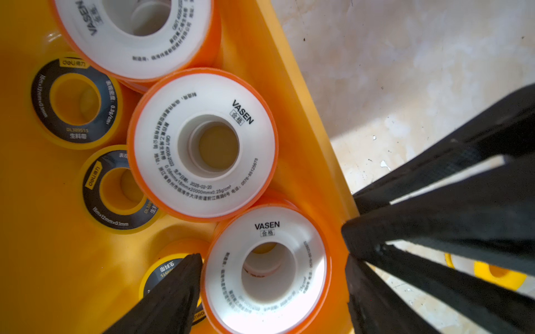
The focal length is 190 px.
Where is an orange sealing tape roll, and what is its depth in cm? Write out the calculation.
Position in the image: (266, 292)
Opposite edges: (203, 267), (326, 267)
Apparent size = 326 − 203 = 123 px
Actual size ≈ 6.5 cm
Depth = focal length × actual size / apparent size = 190 × 6.5 / 123 = 10.0 cm
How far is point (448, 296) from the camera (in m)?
0.07
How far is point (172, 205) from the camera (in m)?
0.09
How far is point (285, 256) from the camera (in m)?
0.11
